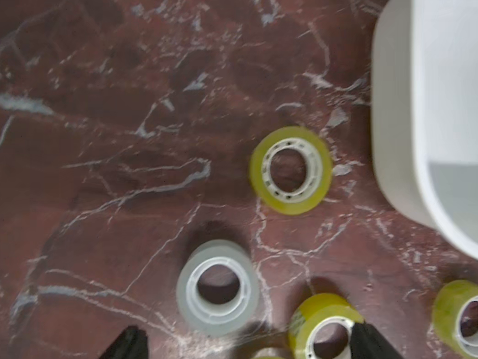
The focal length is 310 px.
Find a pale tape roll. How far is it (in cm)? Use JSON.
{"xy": [217, 319], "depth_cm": 17.5}
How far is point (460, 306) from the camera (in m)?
0.190
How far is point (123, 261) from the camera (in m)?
0.186
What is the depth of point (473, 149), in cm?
20.5
